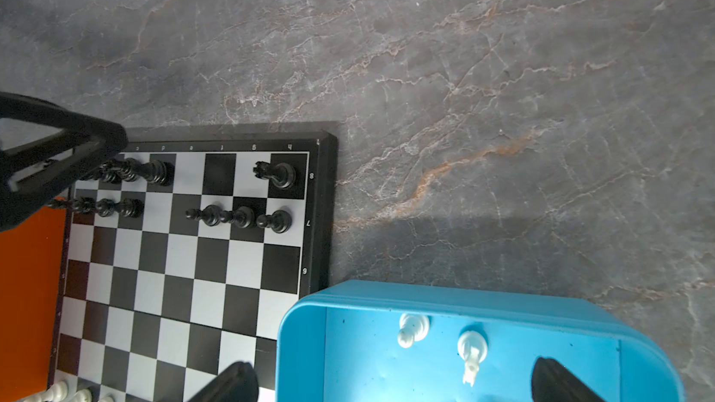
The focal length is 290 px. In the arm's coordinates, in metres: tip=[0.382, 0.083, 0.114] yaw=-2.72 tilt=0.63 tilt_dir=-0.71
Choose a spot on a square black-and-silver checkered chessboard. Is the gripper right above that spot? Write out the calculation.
Square black-and-silver checkered chessboard: at (180, 292)
Where the gripper would land: (436, 306)
Offset right in the picture ≈ -0.204 m
Offset up in the picture ≈ 0.003 m
Picture right, in the arm's axes = (cos(yaw), sin(yaw)) = (cos(-2.72), sin(-2.72)) = (-0.912, -0.409)
Picture up, in the arm's axes = (-sin(yaw), cos(yaw)) = (0.409, -0.912)
Move = offset right × picture right + offset up × picture up = -0.204 × (-0.912, -0.409) + 0.003 × (0.409, -0.912) = (0.187, 0.081) m
Goal = tip + move = (0.382, 0.083) + (0.187, 0.081) = (0.569, 0.164) m
Length of the move = √(0.187² + 0.081²) = 0.204 m
Lined up (within 0.02 m)? 0.204 ≥ 0.02, so no
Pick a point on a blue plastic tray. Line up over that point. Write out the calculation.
Blue plastic tray: at (366, 396)
Where the gripper would land: (436, 306)
Offset right in the picture ≈ -0.049 m
Offset up in the picture ≈ -0.059 m
Picture right, in the arm's axes = (cos(yaw), sin(yaw)) = (cos(-2.72), sin(-2.72)) = (-0.912, -0.409)
Picture up, in the arm's axes = (-sin(yaw), cos(yaw)) = (0.409, -0.912)
Move = offset right × picture right + offset up × picture up = -0.049 × (-0.912, -0.409) + (-0.059) × (0.409, -0.912) = (0.021, 0.074) m
Goal = tip + move = (0.382, 0.083) + (0.021, 0.074) = (0.403, 0.157) m
Length of the move = √(0.021² + 0.074²) = 0.077 m
Lined up already (within 0.02 m)? 0.077 ≥ 0.02, so no
